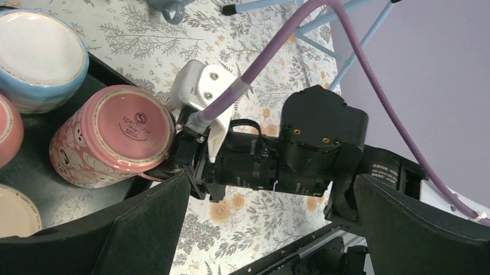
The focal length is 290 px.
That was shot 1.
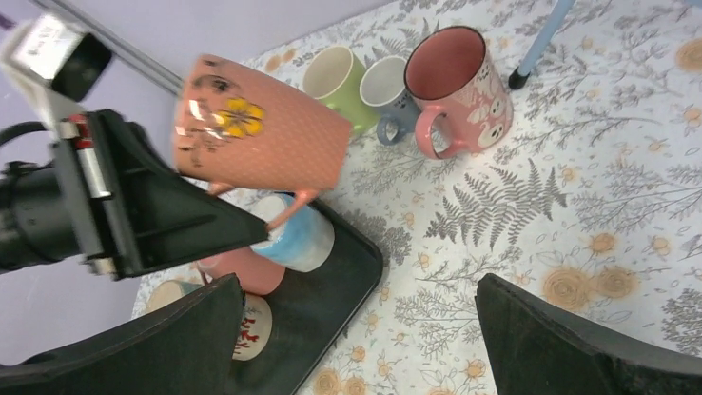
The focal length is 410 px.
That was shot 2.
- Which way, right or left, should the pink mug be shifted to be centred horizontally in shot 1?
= right
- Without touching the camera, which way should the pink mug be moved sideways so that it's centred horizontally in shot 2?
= left
